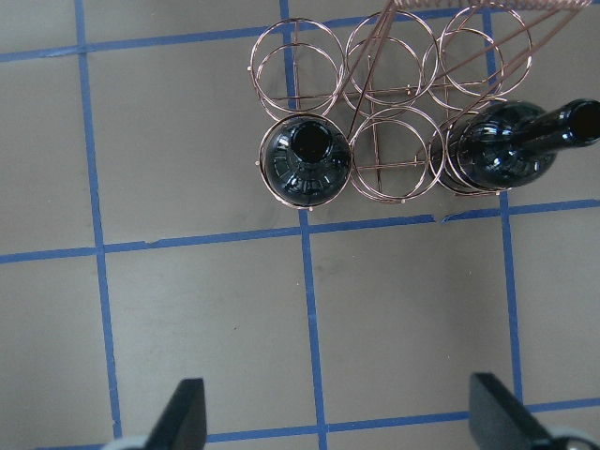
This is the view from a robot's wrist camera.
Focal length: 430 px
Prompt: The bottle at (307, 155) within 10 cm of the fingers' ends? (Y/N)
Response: N

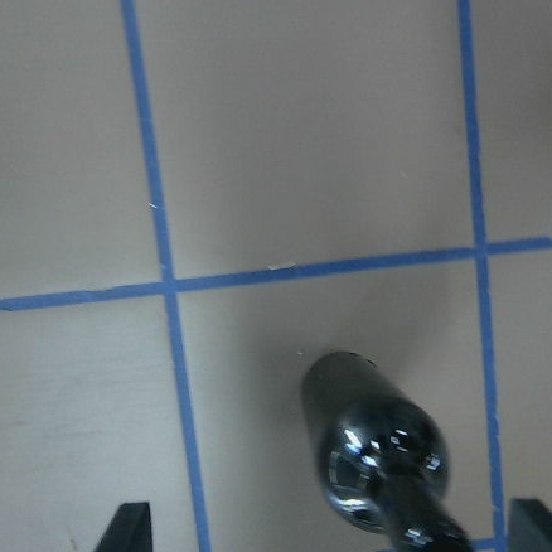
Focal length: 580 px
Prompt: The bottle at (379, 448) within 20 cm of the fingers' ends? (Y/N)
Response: Y

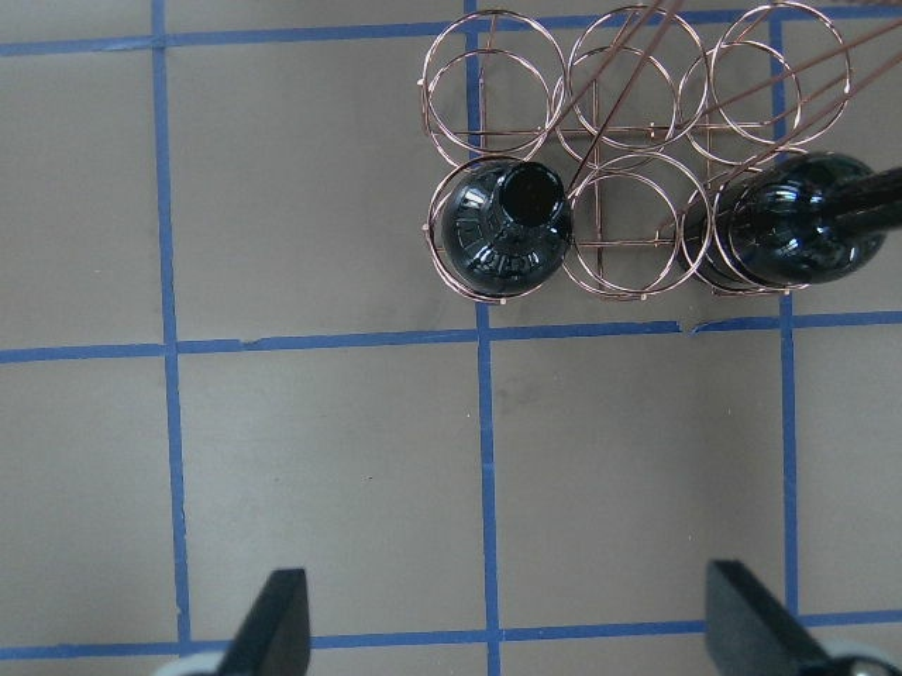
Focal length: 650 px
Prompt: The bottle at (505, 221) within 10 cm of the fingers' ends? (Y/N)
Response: N

